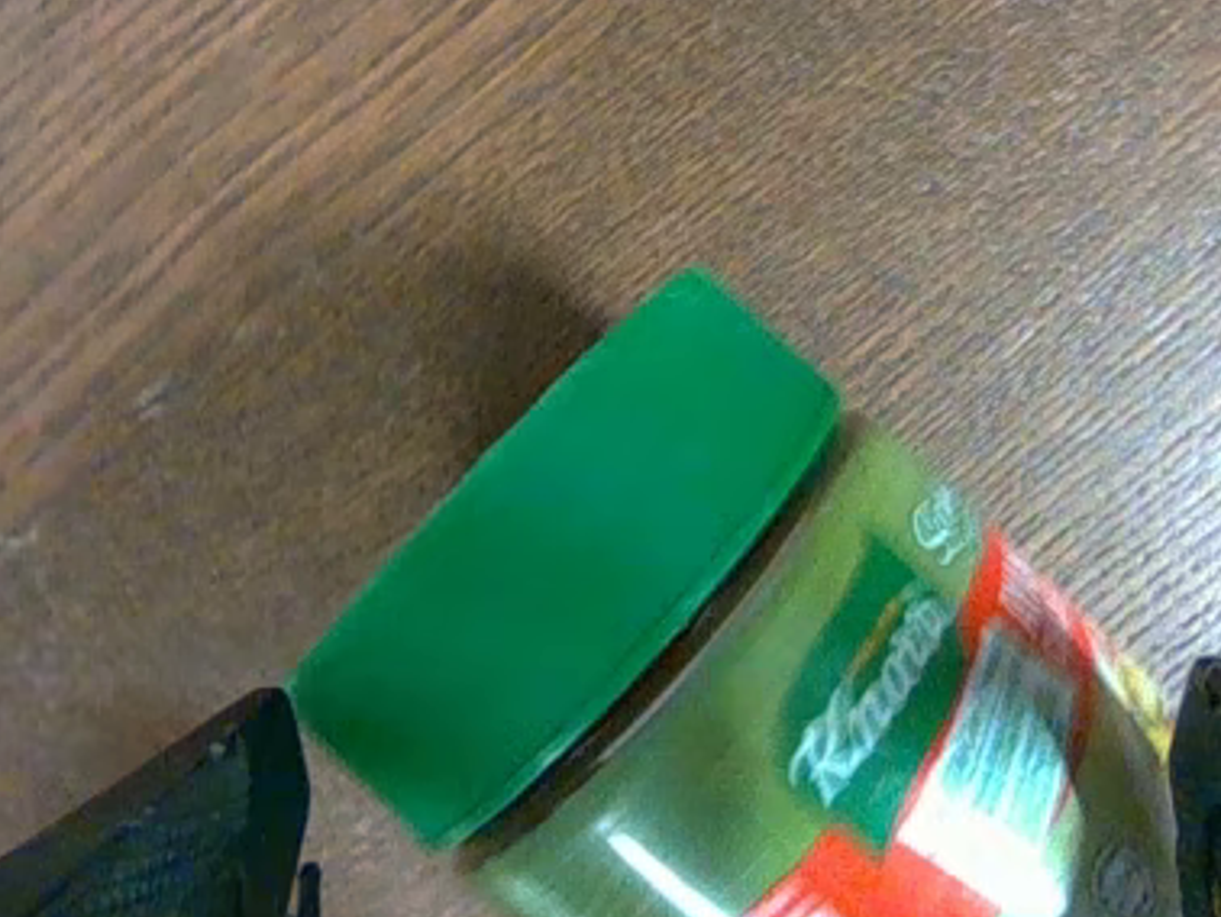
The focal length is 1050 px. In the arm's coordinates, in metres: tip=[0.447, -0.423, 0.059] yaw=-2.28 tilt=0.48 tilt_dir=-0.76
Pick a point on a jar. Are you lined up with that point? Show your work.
Jar: at (705, 682)
Spot straight below the gripper: (702, 744)
Gap right in the image ≈ 0.001 m
Gap up in the image ≈ 0.008 m
Image right, in the arm's axes = (cos(yaw), sin(yaw)) = (cos(-2.28), sin(-2.28)) = (-0.651, -0.759)
Image up, in the arm's axes = (-sin(yaw), cos(yaw)) = (0.759, -0.651)
Move = gap right × image right + gap up × image up = 0.001 × (-0.651, -0.759) + 0.008 × (0.759, -0.651) = (0.005, -0.006) m
Target = tip + move = (0.447, -0.423) + (0.005, -0.006) = (0.452, -0.429) m
Length of the move = √(0.005² + (-0.006)²) = 0.008 m
Lined up (within 0.02 m)? 0.008 < 0.02, so yes
